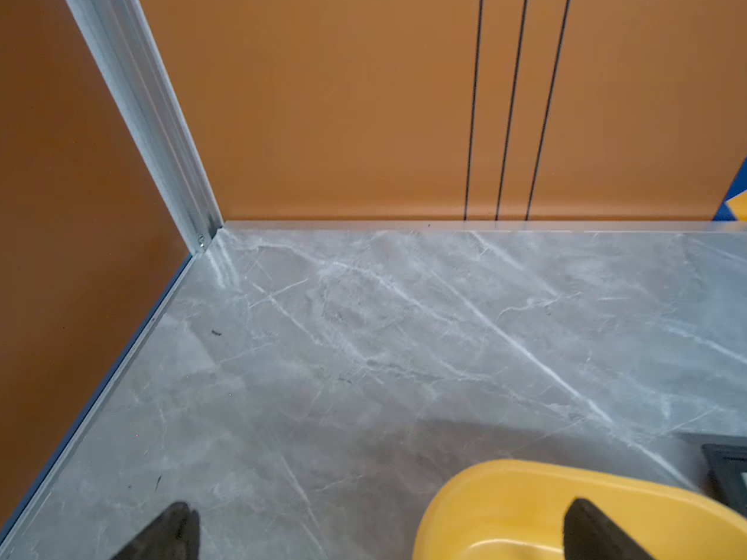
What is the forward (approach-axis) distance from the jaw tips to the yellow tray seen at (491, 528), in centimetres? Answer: 8.7
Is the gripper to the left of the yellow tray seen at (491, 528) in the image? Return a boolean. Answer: True
